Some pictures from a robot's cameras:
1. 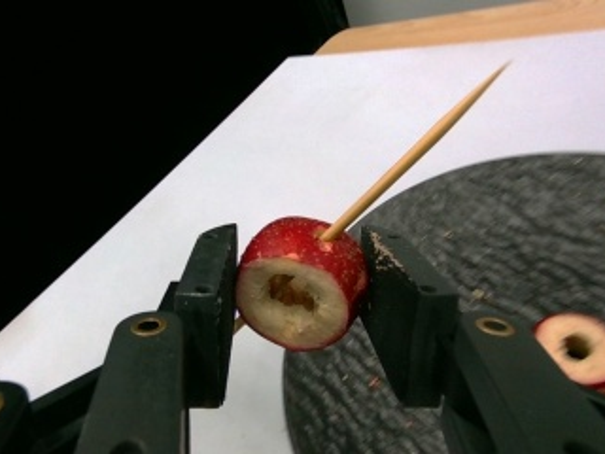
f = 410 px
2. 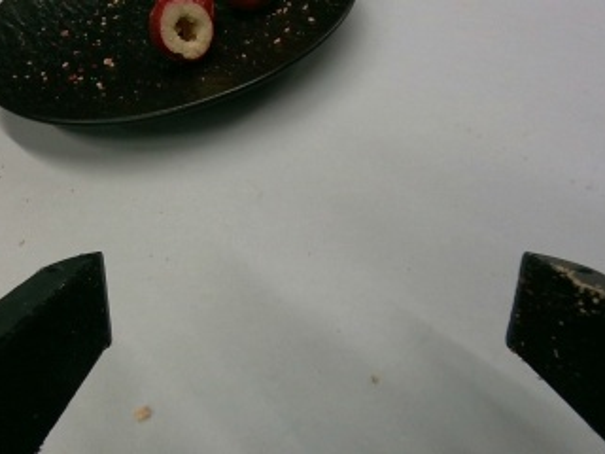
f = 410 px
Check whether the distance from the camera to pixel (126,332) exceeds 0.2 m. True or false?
False

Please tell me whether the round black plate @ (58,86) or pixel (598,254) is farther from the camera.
The round black plate @ (58,86) is the more distant one.

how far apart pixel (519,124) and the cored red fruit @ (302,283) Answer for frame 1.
About 0.250 m, straight-line.

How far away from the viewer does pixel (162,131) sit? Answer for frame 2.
Roughly 0.187 m.

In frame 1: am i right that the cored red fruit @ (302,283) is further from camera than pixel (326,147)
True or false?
False

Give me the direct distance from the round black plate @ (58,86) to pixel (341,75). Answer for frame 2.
0.137 m

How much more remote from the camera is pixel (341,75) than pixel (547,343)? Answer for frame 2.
Roughly 0.119 m.

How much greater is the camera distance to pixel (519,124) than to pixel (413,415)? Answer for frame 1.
Looks like 0.100 m.

